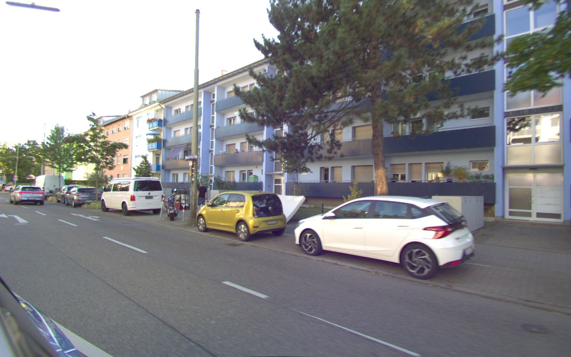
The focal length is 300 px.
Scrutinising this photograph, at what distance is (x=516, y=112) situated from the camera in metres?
14.8

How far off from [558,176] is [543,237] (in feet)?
19.1

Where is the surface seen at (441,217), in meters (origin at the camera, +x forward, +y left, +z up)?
(5.38, -2.91, -0.70)

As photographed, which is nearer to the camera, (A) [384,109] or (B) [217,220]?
(A) [384,109]

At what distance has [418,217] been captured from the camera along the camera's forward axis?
5.59m

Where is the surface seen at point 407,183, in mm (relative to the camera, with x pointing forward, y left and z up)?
(18388, -7833, -361)

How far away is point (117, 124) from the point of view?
5096 cm

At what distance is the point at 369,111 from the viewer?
10.1 meters

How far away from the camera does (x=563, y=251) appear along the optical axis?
782 cm

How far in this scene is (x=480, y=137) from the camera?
1493 centimetres

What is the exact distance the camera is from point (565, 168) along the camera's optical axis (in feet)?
44.0

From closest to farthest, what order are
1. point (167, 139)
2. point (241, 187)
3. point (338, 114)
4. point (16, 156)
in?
1. point (338, 114)
2. point (241, 187)
3. point (167, 139)
4. point (16, 156)

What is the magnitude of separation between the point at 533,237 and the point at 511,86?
25.7 ft

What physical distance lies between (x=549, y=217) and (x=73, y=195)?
1132 inches

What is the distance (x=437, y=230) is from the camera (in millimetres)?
5290

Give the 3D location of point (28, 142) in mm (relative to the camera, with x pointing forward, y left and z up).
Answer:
(56010, 47685, 6500)

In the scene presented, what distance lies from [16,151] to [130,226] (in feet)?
201

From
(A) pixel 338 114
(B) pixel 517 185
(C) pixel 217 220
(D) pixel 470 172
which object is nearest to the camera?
(C) pixel 217 220

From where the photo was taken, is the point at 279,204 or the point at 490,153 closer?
the point at 279,204

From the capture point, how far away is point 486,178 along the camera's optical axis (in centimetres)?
1512

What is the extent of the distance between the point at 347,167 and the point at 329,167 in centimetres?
148

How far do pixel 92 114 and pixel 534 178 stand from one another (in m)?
26.6

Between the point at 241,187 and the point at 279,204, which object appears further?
the point at 241,187
